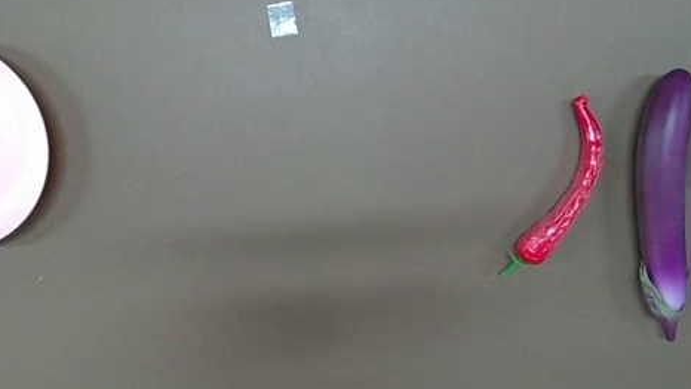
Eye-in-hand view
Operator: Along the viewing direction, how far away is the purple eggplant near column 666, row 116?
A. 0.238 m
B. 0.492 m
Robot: B
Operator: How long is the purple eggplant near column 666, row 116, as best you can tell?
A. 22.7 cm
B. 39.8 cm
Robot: A
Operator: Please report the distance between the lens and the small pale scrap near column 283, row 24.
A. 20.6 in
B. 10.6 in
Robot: A
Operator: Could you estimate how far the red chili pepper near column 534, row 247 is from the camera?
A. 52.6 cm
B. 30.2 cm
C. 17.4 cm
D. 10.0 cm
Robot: A
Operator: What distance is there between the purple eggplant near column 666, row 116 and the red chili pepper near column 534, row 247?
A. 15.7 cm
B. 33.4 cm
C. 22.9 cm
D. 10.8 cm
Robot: A
